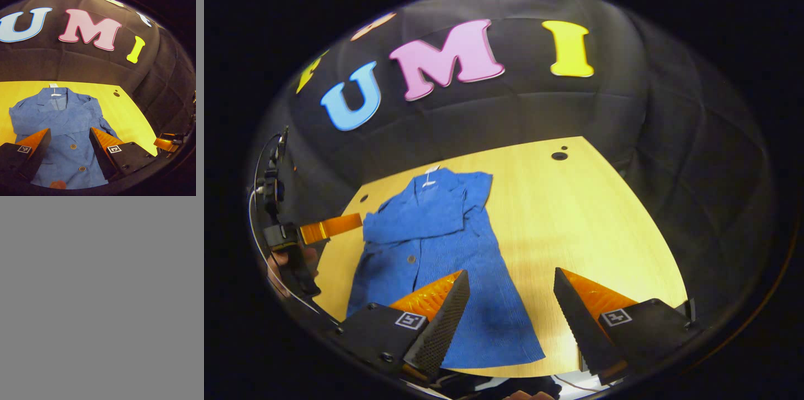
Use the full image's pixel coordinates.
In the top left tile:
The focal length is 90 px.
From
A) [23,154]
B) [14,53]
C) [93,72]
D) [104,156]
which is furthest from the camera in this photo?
[93,72]

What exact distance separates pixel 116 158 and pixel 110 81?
28.83 inches

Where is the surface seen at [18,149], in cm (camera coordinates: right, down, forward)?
(-7.2, 6.0, 4.3)

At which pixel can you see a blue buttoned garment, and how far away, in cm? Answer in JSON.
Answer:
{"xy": [61, 122], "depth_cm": 28.4}

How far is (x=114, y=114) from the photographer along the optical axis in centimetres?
49.0

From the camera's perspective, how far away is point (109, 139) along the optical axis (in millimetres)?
107

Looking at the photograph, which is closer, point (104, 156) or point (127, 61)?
point (104, 156)

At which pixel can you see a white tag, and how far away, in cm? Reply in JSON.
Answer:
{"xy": [53, 85], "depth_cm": 49.1}

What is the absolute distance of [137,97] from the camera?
994 millimetres

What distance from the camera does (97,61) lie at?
1.841 feet

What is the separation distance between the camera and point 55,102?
0.393 meters

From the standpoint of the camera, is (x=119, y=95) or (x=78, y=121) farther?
(x=119, y=95)

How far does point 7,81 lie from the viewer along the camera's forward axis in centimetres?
35.8

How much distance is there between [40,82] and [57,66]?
175mm

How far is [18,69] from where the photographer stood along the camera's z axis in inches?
13.90

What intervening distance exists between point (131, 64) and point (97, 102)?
0.501 m

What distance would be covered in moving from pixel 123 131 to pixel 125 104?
254 millimetres

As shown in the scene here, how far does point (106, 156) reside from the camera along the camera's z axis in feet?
0.233

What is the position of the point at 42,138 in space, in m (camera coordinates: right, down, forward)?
(-0.068, 0.063, 0.085)
